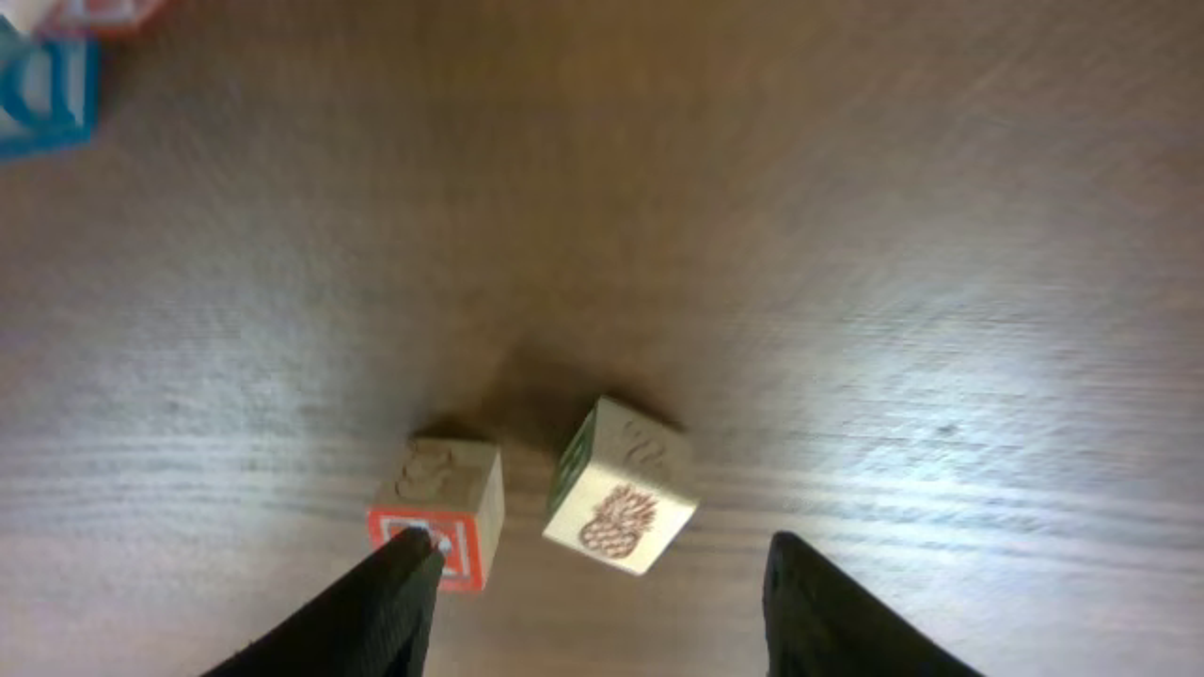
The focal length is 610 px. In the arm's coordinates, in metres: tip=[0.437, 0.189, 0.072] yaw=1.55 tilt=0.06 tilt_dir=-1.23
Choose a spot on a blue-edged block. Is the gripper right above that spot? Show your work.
Blue-edged block: at (47, 68)
Where the gripper would land: (614, 340)
Gap right in the picture ≈ -0.119 m
Gap up in the picture ≈ 0.068 m
Picture right, in the arm's axes = (cos(yaw), sin(yaw)) = (cos(1.55), sin(1.55)) = (0.021, 1.000)
Picture up, in the arm's axes = (-sin(yaw), cos(yaw)) = (-1.000, 0.021)
Move = gap right · picture right + gap up · picture up = -0.119 · (0.021, 1.000) + 0.068 · (-1.000, 0.021) = (-0.070, -0.118) m
Goal = tip + move = (0.437, 0.189) + (-0.070, -0.118) = (0.367, 0.071) m
Length of the move = √((-0.070)² + (-0.118)²) = 0.137 m
Lined up (within 0.02 m)? 0.137 ≥ 0.02, so no
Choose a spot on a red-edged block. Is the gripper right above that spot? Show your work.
Red-edged block: at (441, 497)
Where the gripper would land: (614, 340)
Gap right in the picture ≈ -0.045 m
Gap up in the picture ≈ -0.038 m
Picture right, in the arm's axes = (cos(yaw), sin(yaw)) = (cos(1.55), sin(1.55)) = (0.021, 1.000)
Picture up, in the arm's axes = (-sin(yaw), cos(yaw)) = (-1.000, 0.021)
Move = gap right · picture right + gap up · picture up = -0.045 · (0.021, 1.000) + (-0.038) · (-1.000, 0.021) = (0.037, -0.046) m
Goal = tip + move = (0.437, 0.189) + (0.037, -0.046) = (0.474, 0.143) m
Length of the move = √(0.037² + (-0.046)²) = 0.059 m
Lined up (within 0.02 m)? 0.059 ≥ 0.02, so no
